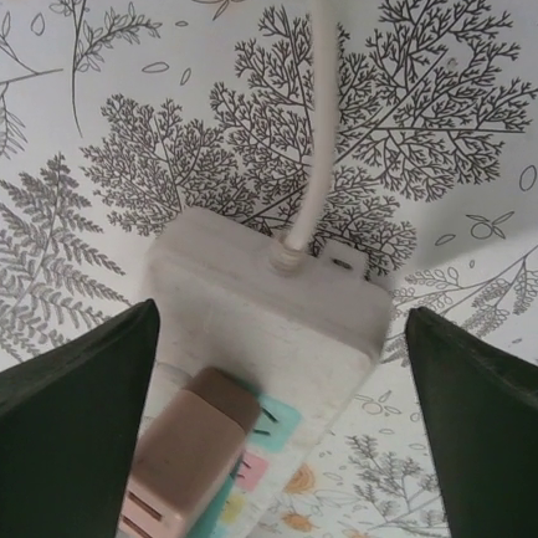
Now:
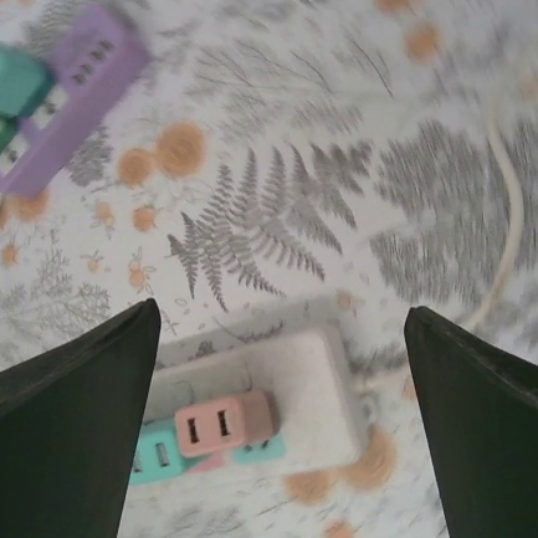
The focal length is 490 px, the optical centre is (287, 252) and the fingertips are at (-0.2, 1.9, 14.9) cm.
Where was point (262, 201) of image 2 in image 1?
[8, 266]
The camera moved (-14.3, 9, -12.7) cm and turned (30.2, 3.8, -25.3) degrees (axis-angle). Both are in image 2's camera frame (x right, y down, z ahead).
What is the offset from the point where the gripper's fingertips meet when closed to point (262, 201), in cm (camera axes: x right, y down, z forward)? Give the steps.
Same point in image 1: (8, 266)
Lens distortion: small
Corrected for the turn = (8, 266) rotated by (-30.2, -3.8, 25.3) degrees = (-103, 393)
Disparity in x = -103 - 262 = -365 px
Pixels from centre = -103 - 287 = -390 px
Depth = (focal length · move right - pixels from centre · move ahead) / disparity = (490 · (-14.3) - (-390) · (-12.7)) / (-365) = (-7007 - 4953) / (-365) = -11960 / (-365) = 32.8 cm
Right of the camera = (x - centre x) · depth / focal length = (262 - 287) · 32.8 / 490 = -1.7 cm
Down from the camera = (y - centre y) · depth / focal length = (201 - 252) · 32.8 / 490 = -3.4 cm
From the fingertips = (right, down, depth) - fingertips = (-1.7, -3.4, 32.8) - (-0.2, 1.9, 14.9) = (-1.5, -5.3, 17.9) cm
Between the fingers? no
